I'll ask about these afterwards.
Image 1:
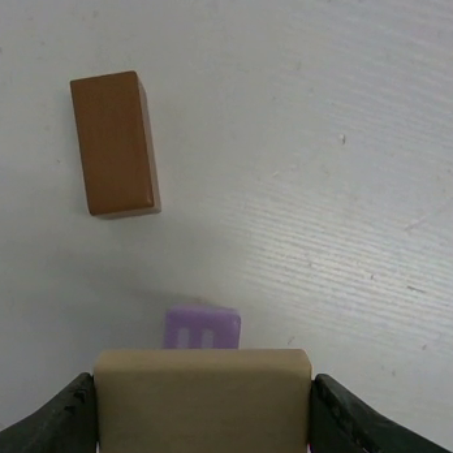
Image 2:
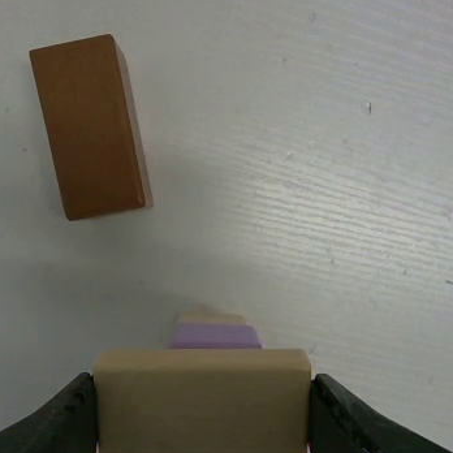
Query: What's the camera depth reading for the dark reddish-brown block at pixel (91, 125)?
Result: 178 mm
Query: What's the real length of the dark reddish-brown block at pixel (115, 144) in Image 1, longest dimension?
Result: 61 mm
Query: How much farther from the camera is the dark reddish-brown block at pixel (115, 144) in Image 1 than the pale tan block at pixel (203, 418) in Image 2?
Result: 84 mm
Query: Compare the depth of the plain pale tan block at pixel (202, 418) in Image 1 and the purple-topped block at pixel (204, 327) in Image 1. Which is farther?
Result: the purple-topped block
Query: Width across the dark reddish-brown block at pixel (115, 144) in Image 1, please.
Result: 31 mm
